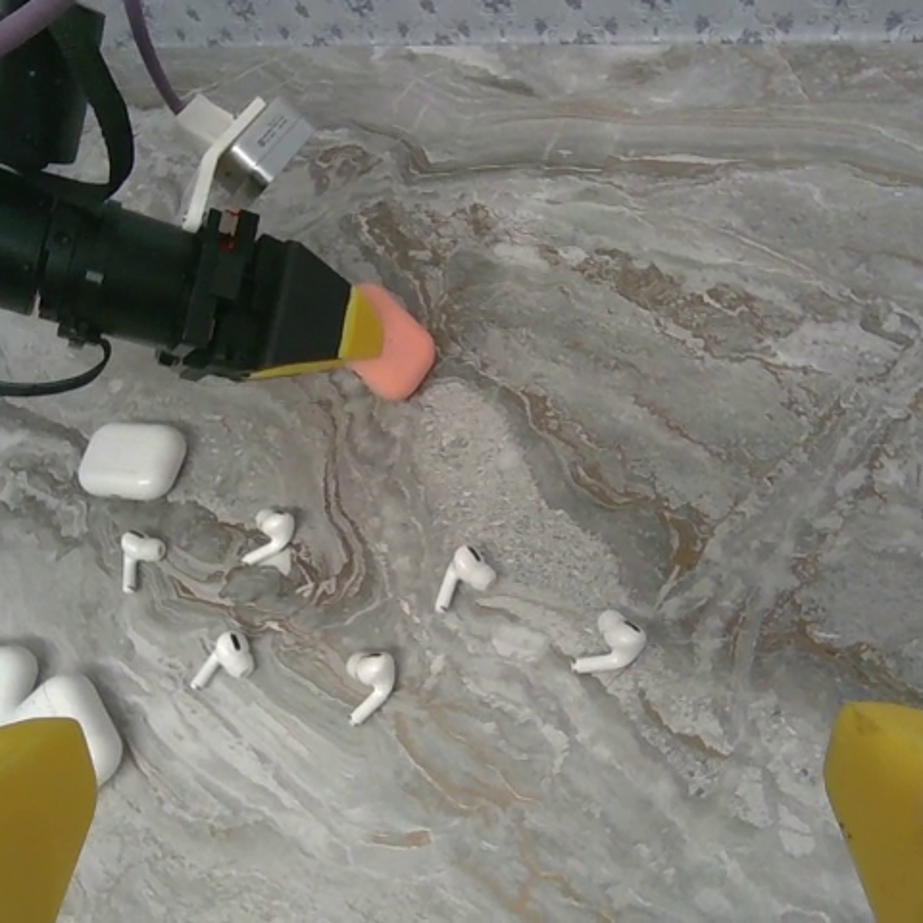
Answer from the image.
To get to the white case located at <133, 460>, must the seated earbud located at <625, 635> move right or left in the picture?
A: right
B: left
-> B
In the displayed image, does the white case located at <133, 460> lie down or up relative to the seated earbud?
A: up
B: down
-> A
